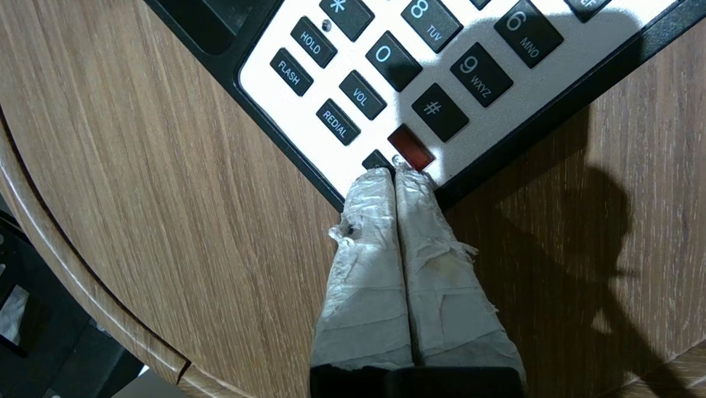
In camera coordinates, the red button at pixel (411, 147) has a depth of 0.120 metres.
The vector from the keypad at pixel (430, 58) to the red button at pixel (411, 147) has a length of 0.026 metres.
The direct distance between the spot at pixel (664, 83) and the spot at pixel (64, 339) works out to 0.528 metres.
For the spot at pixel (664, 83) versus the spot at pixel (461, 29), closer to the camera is the spot at pixel (461, 29).
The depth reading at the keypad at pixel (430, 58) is 0.108 metres.
